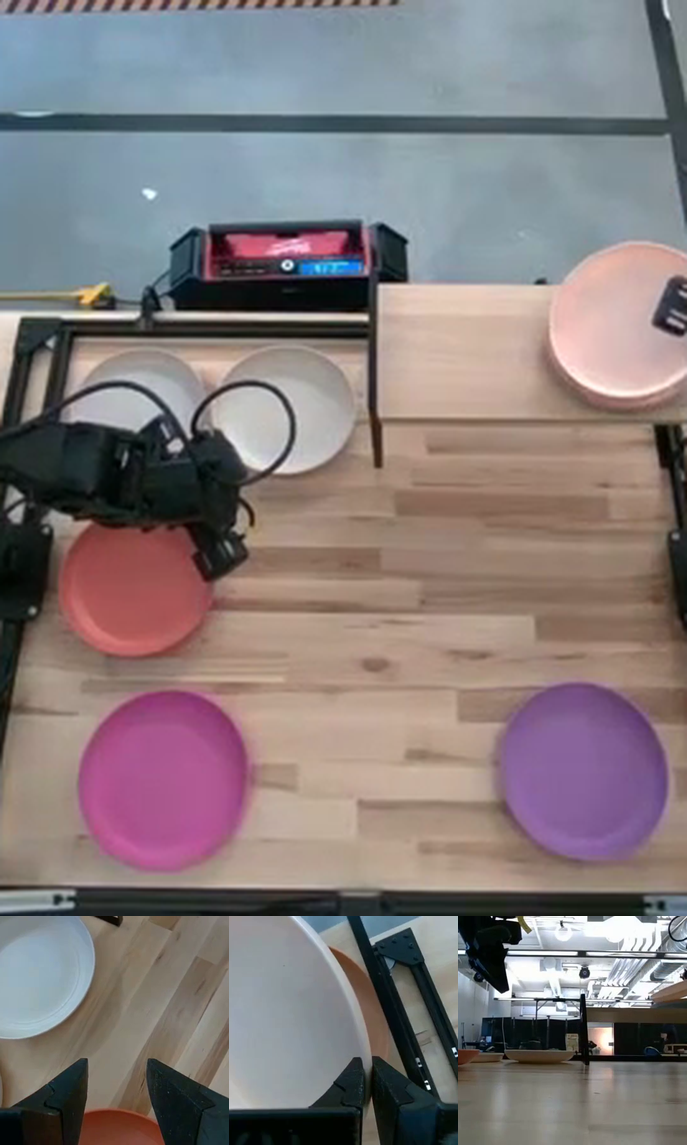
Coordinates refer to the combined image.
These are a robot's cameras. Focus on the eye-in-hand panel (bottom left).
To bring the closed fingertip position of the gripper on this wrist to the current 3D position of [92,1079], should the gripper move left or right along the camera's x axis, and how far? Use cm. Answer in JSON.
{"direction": "left", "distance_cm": 3.1}

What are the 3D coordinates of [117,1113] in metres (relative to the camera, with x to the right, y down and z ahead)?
(0.003, 0.092, 0.227)

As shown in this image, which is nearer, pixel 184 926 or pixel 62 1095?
pixel 62 1095

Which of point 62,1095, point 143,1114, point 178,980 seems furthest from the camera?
point 178,980

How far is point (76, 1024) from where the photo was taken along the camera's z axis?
272mm

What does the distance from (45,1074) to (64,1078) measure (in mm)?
200

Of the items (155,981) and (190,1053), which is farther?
(155,981)

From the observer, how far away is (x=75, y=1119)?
0.239ft

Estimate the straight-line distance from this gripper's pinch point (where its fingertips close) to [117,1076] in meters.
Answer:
0.150

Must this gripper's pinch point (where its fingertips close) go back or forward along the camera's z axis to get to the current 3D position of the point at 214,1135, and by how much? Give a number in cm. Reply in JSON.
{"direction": "back", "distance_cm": 5.4}

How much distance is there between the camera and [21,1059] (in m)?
0.267

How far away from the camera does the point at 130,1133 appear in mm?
236

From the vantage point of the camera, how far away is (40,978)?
0.286m

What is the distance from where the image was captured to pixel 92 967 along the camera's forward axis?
0.256 m

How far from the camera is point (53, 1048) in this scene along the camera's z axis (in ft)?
0.877

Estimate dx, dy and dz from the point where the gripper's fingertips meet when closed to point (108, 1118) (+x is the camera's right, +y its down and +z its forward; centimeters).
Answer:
(-1.0, 8.0, 12.2)

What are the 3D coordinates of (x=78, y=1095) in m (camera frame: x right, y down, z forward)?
(-0.014, 0.024, 0.075)

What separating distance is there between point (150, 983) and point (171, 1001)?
36 millimetres

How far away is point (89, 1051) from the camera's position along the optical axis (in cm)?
26.4

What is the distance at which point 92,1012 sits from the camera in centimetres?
27.4

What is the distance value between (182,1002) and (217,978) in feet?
0.180

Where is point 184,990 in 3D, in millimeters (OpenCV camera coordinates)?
(90, -51, 273)

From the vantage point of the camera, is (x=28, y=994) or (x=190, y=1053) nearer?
(x=190, y=1053)

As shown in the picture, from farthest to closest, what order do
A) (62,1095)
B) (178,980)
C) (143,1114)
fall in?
(178,980) → (143,1114) → (62,1095)

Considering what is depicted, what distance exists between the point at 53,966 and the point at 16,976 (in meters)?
0.055

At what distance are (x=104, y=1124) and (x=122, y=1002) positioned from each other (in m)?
0.151

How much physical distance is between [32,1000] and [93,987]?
3.41 inches
